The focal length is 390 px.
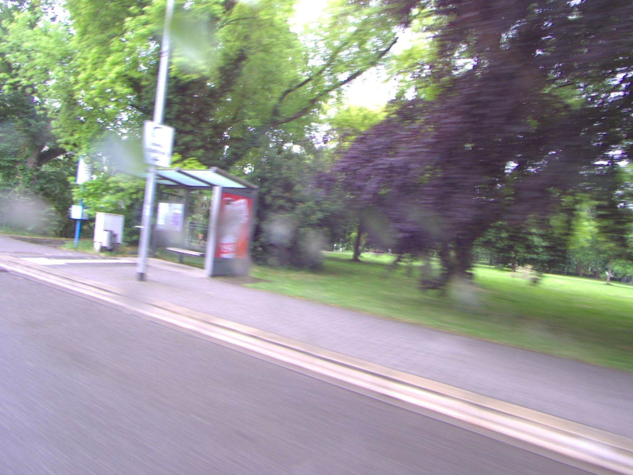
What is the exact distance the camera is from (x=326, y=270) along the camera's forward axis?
18.2 meters

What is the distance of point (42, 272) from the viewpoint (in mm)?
8964

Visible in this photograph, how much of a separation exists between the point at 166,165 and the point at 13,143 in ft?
50.8

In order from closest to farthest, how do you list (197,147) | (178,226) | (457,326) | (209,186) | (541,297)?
(457,326)
(209,186)
(178,226)
(197,147)
(541,297)

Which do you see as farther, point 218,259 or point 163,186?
point 163,186

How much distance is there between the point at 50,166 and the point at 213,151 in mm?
10615

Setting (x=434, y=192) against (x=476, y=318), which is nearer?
(x=434, y=192)

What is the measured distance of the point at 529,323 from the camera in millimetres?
9166

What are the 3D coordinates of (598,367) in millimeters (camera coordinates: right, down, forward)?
(4163, 1850, 5585)

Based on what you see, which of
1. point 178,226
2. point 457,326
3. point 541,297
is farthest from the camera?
point 541,297

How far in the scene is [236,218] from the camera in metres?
11.0

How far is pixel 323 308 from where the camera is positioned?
7913 mm

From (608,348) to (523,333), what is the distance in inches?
61.9

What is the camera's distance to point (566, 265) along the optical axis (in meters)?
8.82

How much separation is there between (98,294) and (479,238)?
31.9 feet

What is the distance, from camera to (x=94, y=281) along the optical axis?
27.3 feet

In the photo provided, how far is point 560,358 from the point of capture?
591cm

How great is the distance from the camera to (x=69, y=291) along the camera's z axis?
7881 mm

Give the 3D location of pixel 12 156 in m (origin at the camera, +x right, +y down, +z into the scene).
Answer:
(-14.59, -3.75, 19.30)

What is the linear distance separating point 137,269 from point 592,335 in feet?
37.1

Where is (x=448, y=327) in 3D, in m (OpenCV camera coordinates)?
(2.49, 1.63, 7.24)

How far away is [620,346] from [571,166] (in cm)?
485

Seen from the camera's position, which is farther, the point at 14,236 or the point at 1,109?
the point at 1,109
